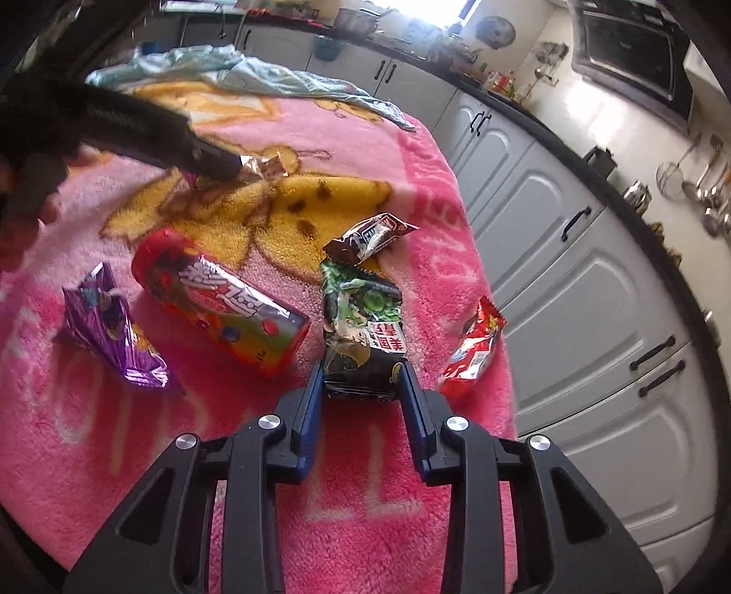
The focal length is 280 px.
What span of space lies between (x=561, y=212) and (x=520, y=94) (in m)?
1.41

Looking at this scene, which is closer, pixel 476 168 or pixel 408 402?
pixel 408 402

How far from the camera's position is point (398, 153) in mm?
342

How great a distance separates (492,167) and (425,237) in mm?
972

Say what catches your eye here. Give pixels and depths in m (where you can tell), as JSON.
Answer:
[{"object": "brown wrapper", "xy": [370, 238], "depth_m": 0.194}, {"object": "red wrapper", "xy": [475, 347], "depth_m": 0.162}, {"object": "red tube package", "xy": [219, 302], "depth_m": 0.103}, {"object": "purple wrapper", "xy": [110, 334]}]

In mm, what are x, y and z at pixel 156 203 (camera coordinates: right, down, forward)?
(-146, -69, 149)

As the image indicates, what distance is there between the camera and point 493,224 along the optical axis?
921 millimetres

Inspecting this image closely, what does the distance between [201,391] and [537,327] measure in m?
0.80

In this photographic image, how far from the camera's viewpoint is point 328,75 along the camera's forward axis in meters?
1.15

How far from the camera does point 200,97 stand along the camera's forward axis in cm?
27.5

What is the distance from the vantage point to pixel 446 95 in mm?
1260

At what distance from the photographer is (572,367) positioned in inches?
20.98

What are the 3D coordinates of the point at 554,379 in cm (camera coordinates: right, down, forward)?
(49.1, 20.2, 57.7)

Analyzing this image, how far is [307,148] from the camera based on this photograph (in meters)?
0.26

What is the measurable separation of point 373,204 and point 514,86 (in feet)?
6.64

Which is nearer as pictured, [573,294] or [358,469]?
[358,469]

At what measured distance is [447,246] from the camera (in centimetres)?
24.3

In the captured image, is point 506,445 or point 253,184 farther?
point 253,184
